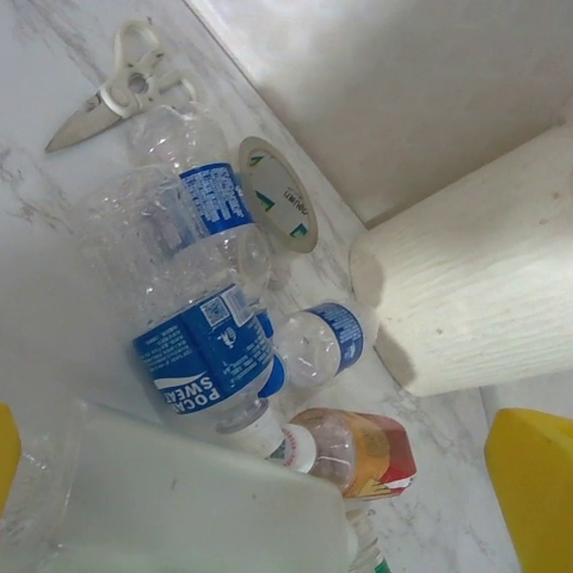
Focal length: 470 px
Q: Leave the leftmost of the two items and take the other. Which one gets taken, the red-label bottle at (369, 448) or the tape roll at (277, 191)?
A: The red-label bottle
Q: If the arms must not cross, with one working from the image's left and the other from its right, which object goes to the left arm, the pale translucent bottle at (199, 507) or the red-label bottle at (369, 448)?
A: The pale translucent bottle
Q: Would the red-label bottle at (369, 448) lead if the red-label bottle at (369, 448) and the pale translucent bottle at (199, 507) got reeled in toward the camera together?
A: No
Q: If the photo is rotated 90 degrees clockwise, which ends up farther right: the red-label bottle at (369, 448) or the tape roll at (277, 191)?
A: The tape roll
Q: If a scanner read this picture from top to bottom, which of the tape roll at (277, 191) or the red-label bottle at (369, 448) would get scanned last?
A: The red-label bottle
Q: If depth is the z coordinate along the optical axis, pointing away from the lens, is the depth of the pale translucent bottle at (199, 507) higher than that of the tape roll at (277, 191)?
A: No
